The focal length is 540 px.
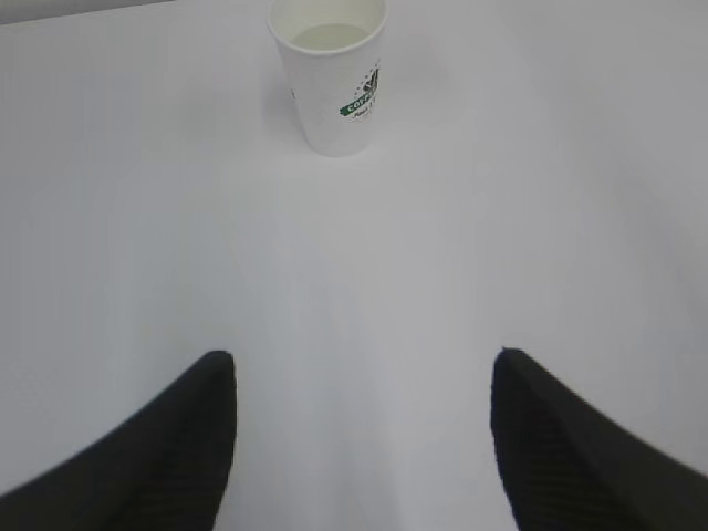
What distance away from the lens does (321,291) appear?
39.5 centimetres

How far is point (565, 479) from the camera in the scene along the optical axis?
8.6 centimetres

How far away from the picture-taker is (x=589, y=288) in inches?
15.25

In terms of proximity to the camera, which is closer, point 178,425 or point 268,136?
point 178,425

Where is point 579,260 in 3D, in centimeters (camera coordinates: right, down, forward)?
(16.4, 1.0, 40.0)

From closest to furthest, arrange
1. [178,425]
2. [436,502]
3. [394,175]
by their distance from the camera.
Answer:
[178,425]
[436,502]
[394,175]

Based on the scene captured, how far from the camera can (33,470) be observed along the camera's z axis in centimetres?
33.8

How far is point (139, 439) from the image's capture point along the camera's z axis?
8.5 cm

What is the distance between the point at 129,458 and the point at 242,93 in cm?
46.8

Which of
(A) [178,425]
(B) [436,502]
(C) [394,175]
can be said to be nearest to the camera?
(A) [178,425]

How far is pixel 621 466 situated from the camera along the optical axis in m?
0.08

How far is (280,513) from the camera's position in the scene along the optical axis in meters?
0.32

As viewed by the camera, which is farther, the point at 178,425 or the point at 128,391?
the point at 128,391

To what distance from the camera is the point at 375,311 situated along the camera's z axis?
1.263ft

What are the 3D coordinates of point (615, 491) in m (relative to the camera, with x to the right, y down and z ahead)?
(0.035, 0.033, 0.073)

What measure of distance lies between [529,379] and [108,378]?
336 mm

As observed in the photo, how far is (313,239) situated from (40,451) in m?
0.23

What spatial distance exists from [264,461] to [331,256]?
15.1cm

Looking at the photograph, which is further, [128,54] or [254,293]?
[128,54]

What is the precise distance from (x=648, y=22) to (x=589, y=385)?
0.39 metres

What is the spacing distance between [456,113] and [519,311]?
196mm

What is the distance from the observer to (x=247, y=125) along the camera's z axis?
48.7cm

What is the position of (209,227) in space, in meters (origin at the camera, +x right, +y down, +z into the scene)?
(-0.114, -0.016, 0.430)
